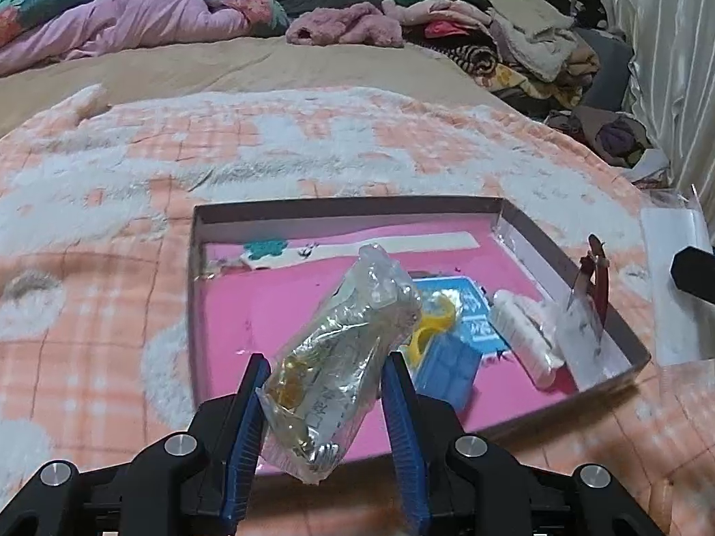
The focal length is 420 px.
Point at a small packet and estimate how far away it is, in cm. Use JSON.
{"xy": [318, 393], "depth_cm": 10.0}
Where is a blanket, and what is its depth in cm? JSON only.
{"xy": [162, 11], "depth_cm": 111.9}
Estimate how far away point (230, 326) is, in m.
0.275
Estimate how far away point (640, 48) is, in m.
1.302
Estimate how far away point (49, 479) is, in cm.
6.0
